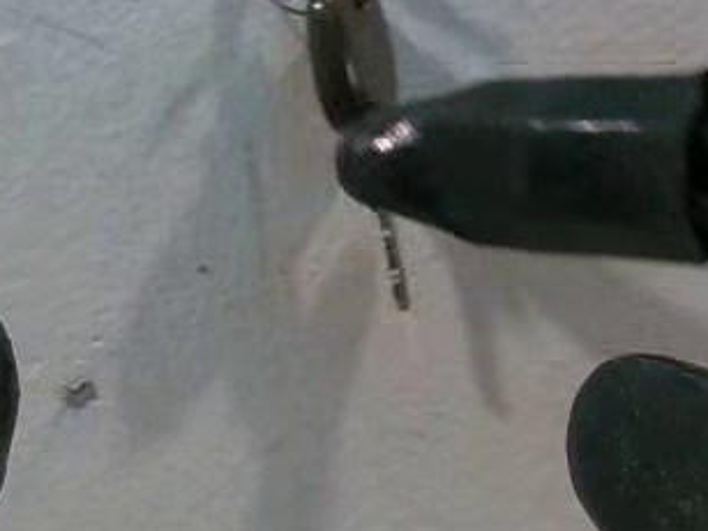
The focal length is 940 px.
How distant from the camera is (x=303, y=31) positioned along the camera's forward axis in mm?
213

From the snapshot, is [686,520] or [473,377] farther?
[473,377]

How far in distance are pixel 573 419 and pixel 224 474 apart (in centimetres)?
13.6

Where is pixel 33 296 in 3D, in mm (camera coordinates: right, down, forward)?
(-71, 7, 203)

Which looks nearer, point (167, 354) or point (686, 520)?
point (686, 520)

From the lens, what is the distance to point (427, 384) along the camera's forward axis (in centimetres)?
24.4

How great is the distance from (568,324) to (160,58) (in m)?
0.125

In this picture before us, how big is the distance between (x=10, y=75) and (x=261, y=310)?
0.076 meters

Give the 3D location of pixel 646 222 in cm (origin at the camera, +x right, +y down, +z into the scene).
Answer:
(4.8, -0.7, 16.4)

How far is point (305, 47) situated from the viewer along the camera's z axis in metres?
0.213

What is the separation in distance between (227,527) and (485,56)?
130mm

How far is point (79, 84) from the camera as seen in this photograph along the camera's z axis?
19.8cm

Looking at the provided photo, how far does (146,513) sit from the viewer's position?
22.5 centimetres

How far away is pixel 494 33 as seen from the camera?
0.222 meters

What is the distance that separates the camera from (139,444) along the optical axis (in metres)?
0.219

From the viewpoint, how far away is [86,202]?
8.01 inches

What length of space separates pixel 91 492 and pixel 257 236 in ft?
0.240

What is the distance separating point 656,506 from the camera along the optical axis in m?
0.094

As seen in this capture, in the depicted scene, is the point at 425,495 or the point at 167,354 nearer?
the point at 167,354

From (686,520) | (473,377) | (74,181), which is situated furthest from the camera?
(473,377)

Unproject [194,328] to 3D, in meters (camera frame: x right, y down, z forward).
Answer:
(-0.037, 0.015, 0.216)

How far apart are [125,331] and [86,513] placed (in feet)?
0.155

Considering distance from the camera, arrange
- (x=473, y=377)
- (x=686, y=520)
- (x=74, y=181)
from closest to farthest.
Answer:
(x=686, y=520)
(x=74, y=181)
(x=473, y=377)
